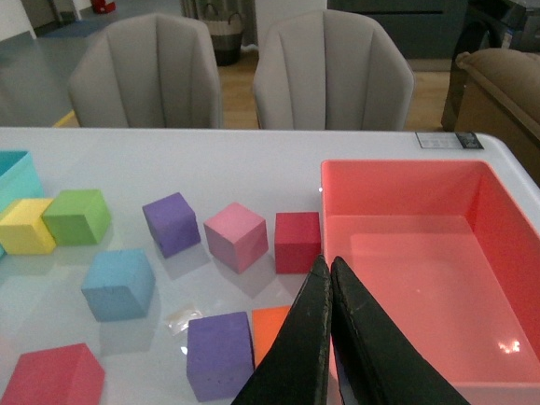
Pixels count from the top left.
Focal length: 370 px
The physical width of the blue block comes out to 8.8 centimeters.
